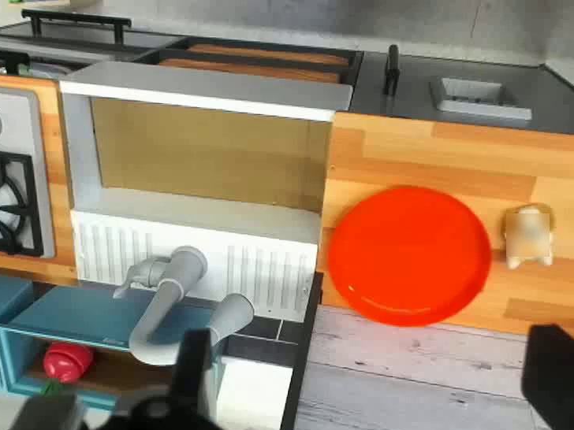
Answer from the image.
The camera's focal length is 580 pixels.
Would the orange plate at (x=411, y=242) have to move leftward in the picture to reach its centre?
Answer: yes
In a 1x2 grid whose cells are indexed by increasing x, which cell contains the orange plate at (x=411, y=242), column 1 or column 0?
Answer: column 1
